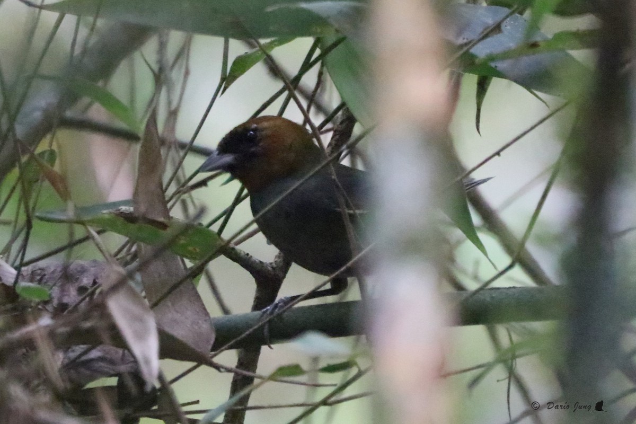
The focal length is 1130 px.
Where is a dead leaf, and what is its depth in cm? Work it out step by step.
Location: (165, 262)
Edge pixels: (152, 112), (190, 356)
Size in pixels = sqrt((190 - 152)^2 + (356 - 112)^2) = 247 px
Actual size: about 10.5 cm
Distance from the camera = focal length * actual size / size in pixels = 1130 * 10.5 / 247 = 48.0 cm
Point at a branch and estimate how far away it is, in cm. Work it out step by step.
Location: (352, 315)
Edge pixels: (215, 328), (635, 309)
Size in pixels = sqrt((635 - 215)^2 + (328 - 309)^2) = 420 px
Actual size: about 18.3 cm
Distance from the camera = focal length * actual size / size in pixels = 1130 * 18.3 / 420 = 49.2 cm
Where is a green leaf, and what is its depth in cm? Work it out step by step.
Location: (142, 229)
Edge pixels: (35, 214), (220, 245)
Size in pixels = sqrt((220 - 35)^2 + (245 - 214)^2) = 188 px
Actual size: about 7.7 cm
Distance from the camera = focal length * actual size / size in pixels = 1130 * 7.7 / 188 = 46.3 cm
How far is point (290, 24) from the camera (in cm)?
46.9
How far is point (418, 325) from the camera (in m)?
0.29
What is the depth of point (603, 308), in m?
0.30
